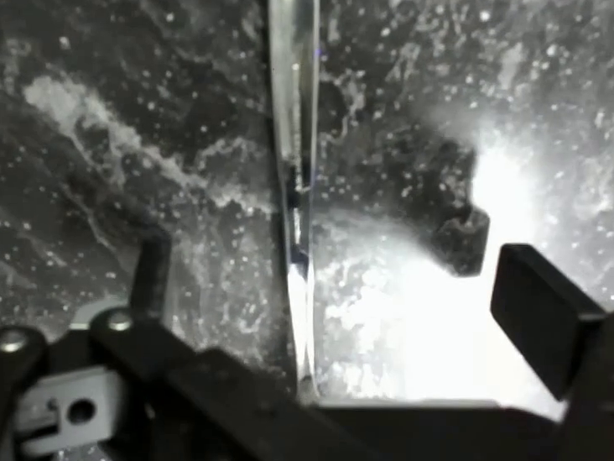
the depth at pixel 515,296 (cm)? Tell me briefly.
Pixel 515,296 appears at a camera distance of 16.2 centimeters.

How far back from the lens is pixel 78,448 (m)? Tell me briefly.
The z-distance from the camera to pixel 78,448 is 0.172 meters.

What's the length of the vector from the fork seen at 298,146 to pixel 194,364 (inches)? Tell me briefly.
The actual distance between the fork seen at 298,146 and pixel 194,364 is close to 2.8 inches.

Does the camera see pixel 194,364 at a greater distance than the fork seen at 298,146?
no

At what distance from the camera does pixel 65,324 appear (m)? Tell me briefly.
Pixel 65,324 appears at a camera distance of 0.157 meters.

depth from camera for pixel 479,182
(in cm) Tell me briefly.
The depth of pixel 479,182 is 16.8 centimeters.

